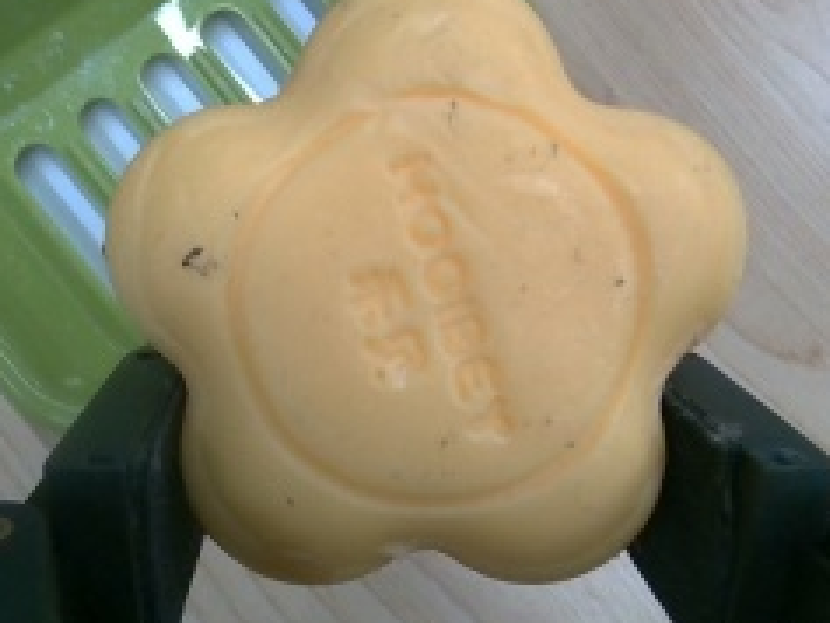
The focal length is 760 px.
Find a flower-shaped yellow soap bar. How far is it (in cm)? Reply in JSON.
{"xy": [429, 246], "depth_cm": 6.6}
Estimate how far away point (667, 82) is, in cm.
19.3
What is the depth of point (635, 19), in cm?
19.4
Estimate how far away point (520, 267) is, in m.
0.066
